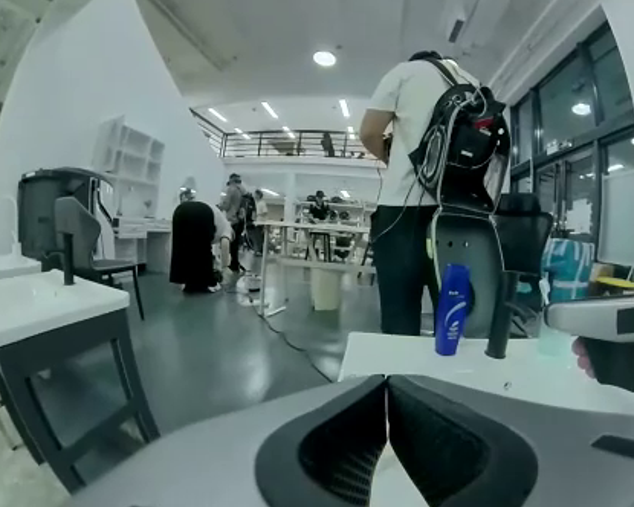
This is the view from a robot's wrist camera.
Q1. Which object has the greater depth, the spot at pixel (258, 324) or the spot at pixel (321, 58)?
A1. spot at pixel (321, 58)

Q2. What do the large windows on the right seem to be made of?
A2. They seem to be glass panes set in dark frames.

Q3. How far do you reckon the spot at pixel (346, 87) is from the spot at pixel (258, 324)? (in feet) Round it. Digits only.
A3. 18

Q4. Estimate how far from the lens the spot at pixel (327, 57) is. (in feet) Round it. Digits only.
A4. 14

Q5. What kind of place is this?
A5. It looks like a large indoor workspace with white walls, tables and several people.

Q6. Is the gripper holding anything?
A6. No, the gripper's dark fingers don't appear to be holding anything.

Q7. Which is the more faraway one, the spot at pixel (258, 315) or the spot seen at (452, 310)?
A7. spot at pixel (258, 315)

